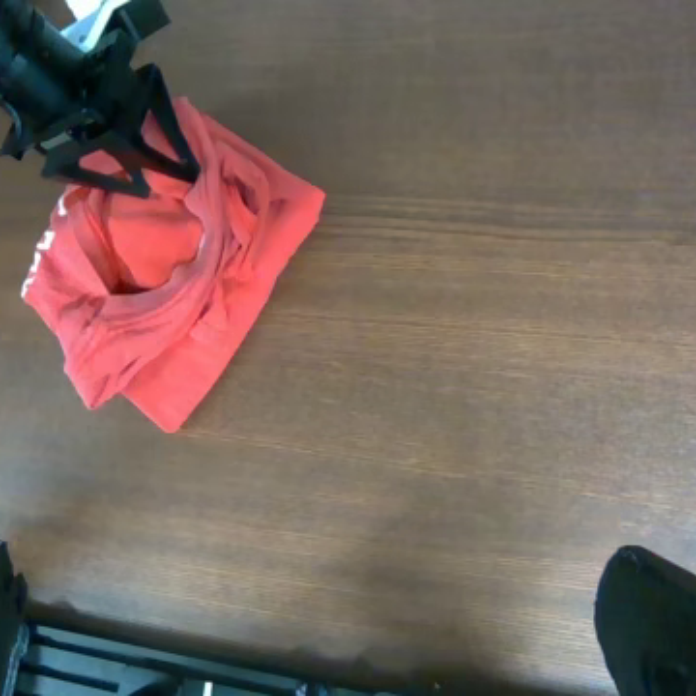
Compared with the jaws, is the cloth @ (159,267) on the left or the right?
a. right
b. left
b

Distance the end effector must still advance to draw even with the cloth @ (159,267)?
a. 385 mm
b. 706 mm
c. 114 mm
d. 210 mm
a

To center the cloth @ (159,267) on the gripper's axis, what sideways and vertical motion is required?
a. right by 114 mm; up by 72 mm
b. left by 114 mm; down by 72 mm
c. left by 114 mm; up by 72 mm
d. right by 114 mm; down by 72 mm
b

